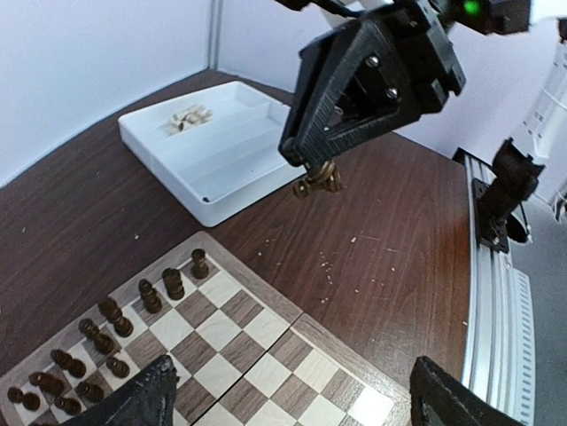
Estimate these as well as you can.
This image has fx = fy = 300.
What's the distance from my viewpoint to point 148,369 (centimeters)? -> 7.8 cm
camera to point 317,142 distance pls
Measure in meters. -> 0.139 m
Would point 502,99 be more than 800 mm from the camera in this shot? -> No
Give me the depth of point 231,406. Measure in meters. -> 0.204 m
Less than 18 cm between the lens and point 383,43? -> Yes
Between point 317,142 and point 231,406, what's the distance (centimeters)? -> 20.4 cm
